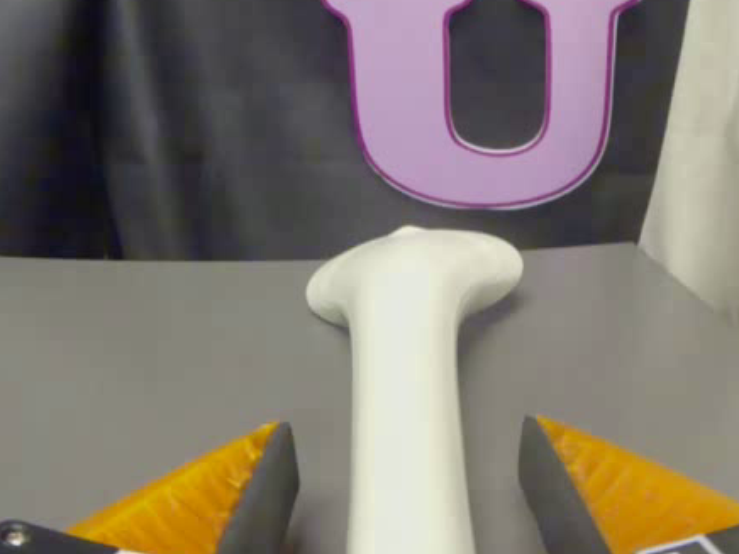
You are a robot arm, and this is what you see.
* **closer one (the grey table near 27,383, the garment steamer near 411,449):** garment steamer
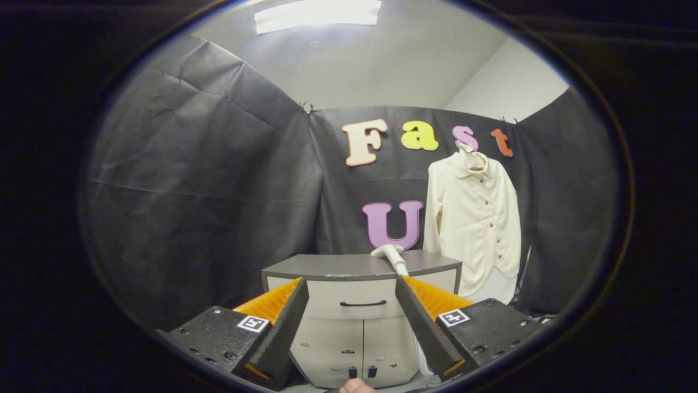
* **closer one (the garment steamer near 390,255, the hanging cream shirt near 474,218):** garment steamer
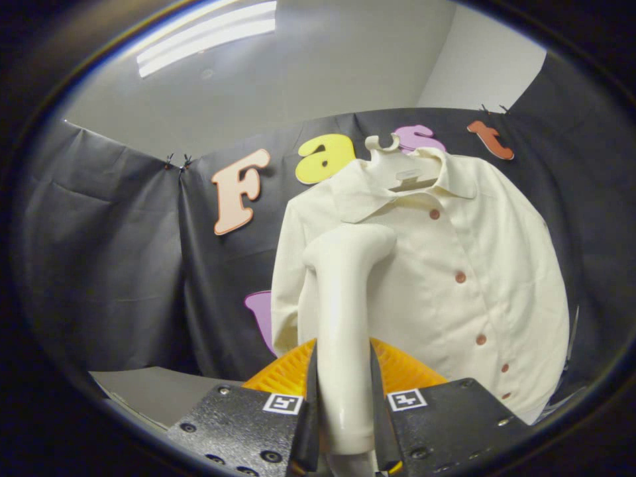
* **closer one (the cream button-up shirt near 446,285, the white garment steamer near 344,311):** white garment steamer
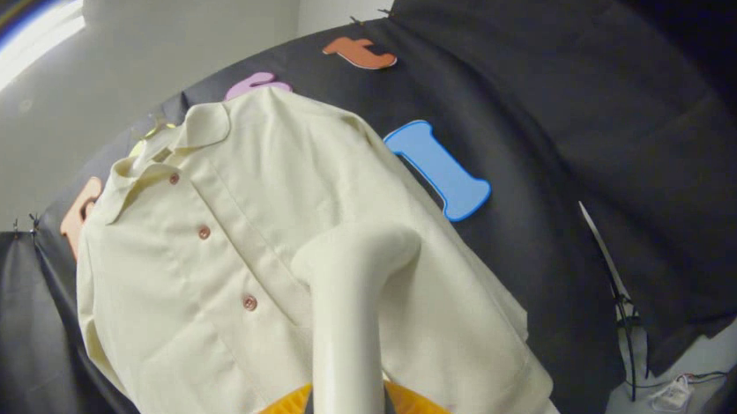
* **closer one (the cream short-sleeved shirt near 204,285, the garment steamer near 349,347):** garment steamer
